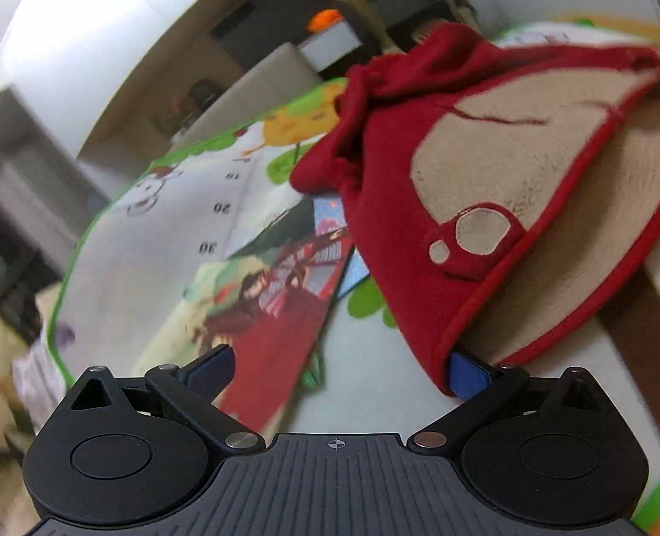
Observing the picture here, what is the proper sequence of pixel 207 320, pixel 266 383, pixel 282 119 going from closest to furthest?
pixel 266 383, pixel 207 320, pixel 282 119

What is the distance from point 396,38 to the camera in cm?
98.7

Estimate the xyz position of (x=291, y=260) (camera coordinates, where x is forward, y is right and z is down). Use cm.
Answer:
(34.3, -4.1, -0.9)

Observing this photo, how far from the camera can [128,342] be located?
0.39 metres

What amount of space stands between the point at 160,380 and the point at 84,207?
116.86 inches

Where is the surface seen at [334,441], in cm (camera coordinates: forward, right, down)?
(6.1, 0.1, 3.7)

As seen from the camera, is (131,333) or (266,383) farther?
(131,333)

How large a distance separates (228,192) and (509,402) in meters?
0.61

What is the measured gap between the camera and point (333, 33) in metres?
1.23

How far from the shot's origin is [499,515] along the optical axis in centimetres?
3.6

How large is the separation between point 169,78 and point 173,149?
0.70 metres

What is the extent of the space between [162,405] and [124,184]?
2322mm

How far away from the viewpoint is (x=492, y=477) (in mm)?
44

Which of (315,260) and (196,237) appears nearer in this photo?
(315,260)

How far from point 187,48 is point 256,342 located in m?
2.13

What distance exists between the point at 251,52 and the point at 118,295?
1.71 meters

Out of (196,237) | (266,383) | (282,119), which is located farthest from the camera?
(282,119)

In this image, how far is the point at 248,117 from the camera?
1407 millimetres

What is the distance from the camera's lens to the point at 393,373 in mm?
181

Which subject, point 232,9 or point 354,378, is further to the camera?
point 232,9

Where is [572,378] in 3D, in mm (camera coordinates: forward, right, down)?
(73, 74, 34)

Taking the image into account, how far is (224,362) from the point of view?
4.77 inches

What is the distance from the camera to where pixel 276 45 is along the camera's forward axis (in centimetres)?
150.3
